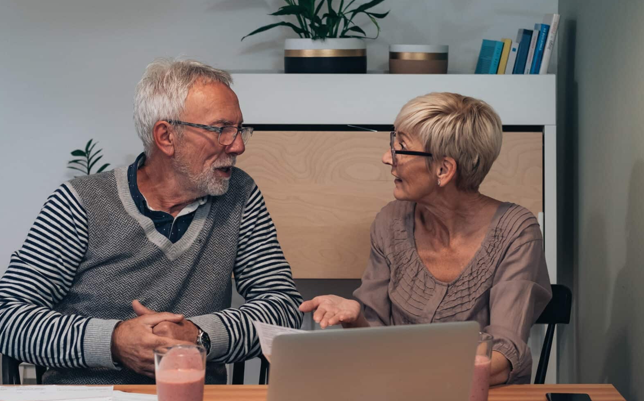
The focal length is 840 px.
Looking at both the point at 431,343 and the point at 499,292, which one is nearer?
the point at 431,343

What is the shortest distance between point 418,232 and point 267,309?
0.47 m

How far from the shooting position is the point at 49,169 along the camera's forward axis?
348cm

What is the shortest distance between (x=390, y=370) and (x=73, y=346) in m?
0.99

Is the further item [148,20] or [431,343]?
[148,20]

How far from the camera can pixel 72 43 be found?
11.3 feet

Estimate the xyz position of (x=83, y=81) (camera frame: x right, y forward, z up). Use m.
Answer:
(-0.98, 3.46, 0.49)

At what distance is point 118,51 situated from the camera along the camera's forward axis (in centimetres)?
344

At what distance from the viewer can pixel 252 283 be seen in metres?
2.32

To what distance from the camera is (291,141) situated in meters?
3.02

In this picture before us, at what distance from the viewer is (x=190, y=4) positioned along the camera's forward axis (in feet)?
11.2

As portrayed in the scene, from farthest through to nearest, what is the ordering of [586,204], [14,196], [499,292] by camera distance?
[14,196], [586,204], [499,292]

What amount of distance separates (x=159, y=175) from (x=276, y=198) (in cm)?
79

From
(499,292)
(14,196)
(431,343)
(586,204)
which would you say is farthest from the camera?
(14,196)

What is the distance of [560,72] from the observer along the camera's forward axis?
333 cm

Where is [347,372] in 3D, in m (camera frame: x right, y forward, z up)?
(0.04, 1.24, -0.26)

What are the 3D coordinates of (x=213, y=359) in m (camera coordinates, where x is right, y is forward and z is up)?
(-0.27, 2.09, -0.40)

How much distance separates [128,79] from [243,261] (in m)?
1.43

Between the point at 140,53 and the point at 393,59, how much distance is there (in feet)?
3.51

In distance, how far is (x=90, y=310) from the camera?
2.18m

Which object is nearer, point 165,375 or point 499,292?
point 165,375

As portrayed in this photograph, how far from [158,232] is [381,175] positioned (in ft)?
3.44

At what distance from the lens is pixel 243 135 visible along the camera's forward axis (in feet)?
8.14
